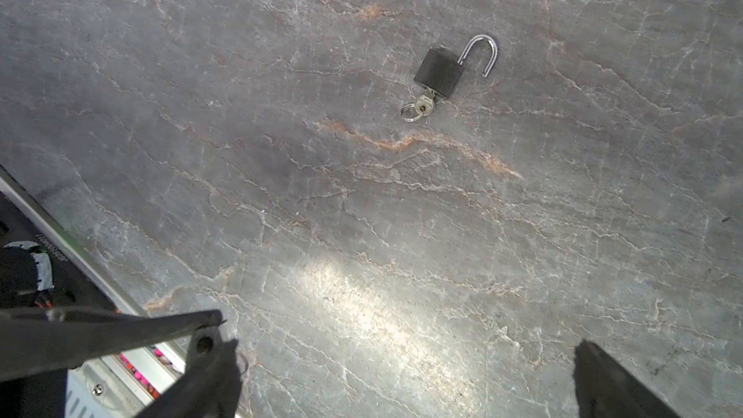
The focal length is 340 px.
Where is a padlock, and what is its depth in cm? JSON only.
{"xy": [438, 73], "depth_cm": 27.7}
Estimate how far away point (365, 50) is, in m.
0.302
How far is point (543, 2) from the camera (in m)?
0.276
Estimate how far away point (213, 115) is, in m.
0.328
